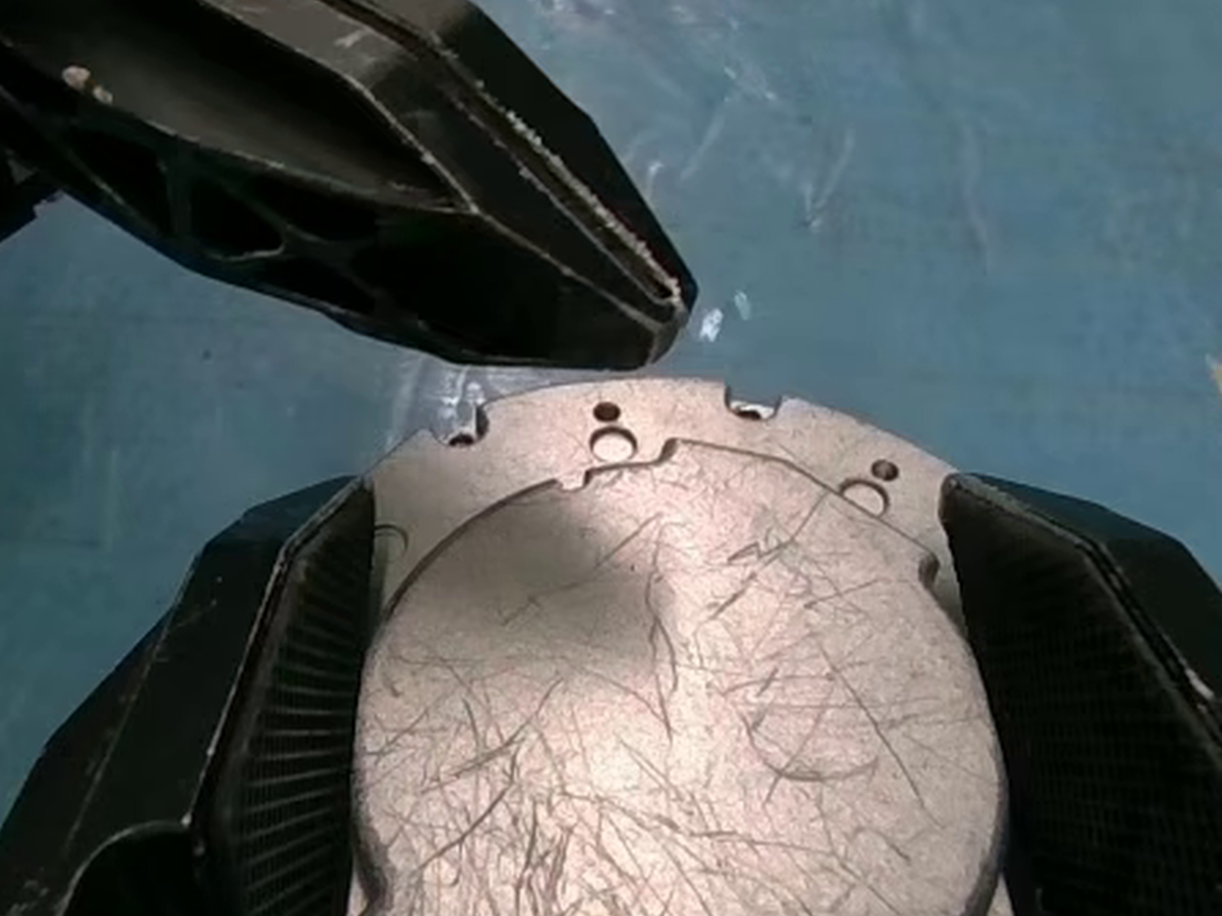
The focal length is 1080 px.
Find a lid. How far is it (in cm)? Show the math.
Location: (673, 777)
Endpoints: (359, 720), (990, 720)
Size in the image = 990 - 359 = 631 px
Actual size ≈ 4.7 cm
Distance from the camera = focal length * actual size / size in the image = 1080 * 4.7 / 631 = 8.0 cm
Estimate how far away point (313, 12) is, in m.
0.078
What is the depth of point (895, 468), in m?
0.103
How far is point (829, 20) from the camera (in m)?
0.239
